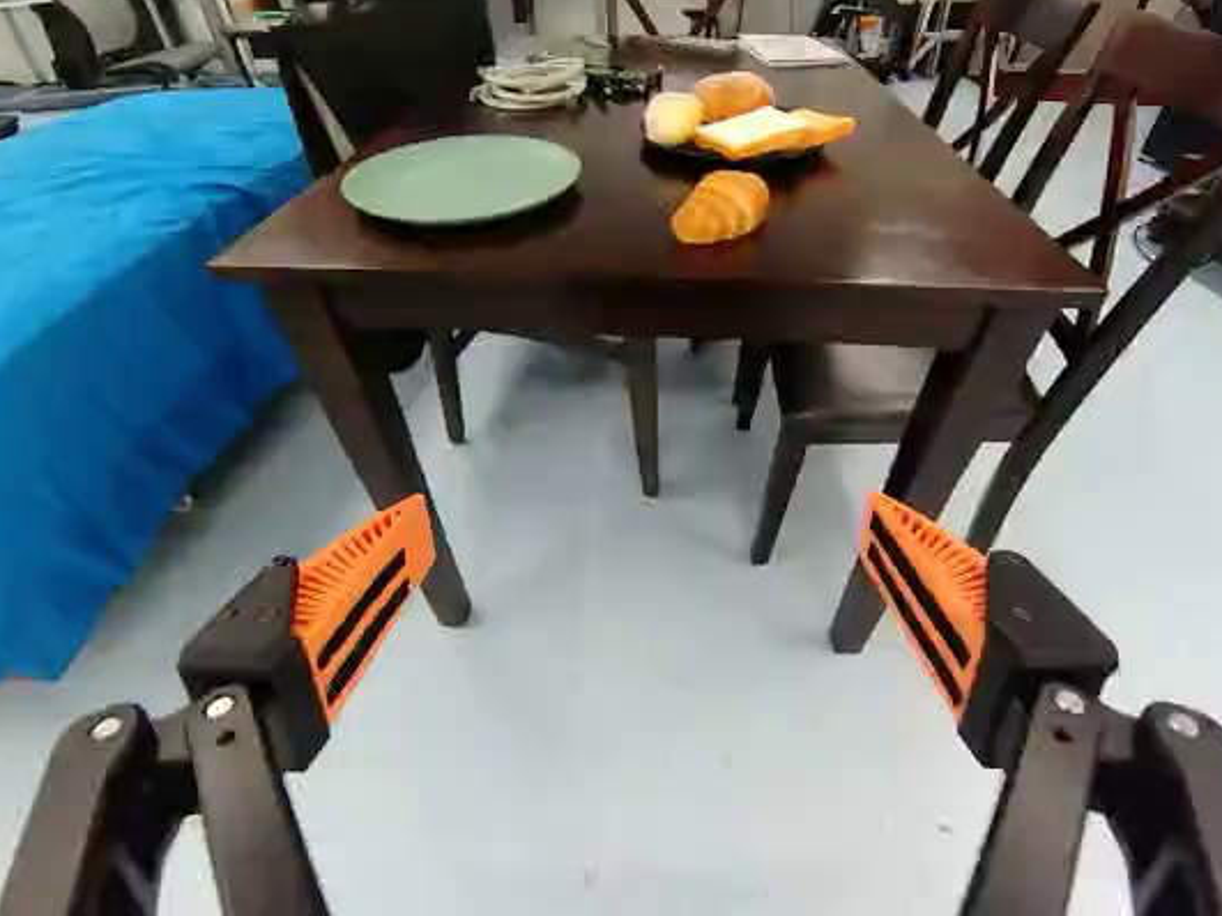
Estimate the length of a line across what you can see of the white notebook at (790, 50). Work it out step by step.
Physical size ≈ 20.5 cm
Endpoints: (749, 50), (841, 50)
Apparent size = 841 − 749 = 92 px
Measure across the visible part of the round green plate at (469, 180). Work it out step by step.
Physical size ≈ 25.6 cm
Endpoints: (344, 180), (576, 180)
Apparent size = 576 − 344 = 232 px
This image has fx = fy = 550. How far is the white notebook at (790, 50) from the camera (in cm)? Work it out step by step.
Depth = focal length × physical size ÷ apparent size = 550 × 20.5 ÷ 92 = 122.6 cm
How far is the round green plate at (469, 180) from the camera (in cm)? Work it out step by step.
Depth = focal length × physical size ÷ apparent size = 550 × 25.6 ÷ 232 = 60.7 cm
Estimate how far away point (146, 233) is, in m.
0.973
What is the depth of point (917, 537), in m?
0.150
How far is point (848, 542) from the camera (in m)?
1.114
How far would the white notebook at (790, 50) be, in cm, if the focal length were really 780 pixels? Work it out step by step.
Depth = focal length × physical size ÷ apparent size = 780 × 20.5 ÷ 92 = 173.8 cm
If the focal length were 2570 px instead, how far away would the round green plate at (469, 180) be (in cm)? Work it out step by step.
Depth = focal length × physical size ÷ apparent size = 2570 × 25.6 ÷ 232 = 283.6 cm
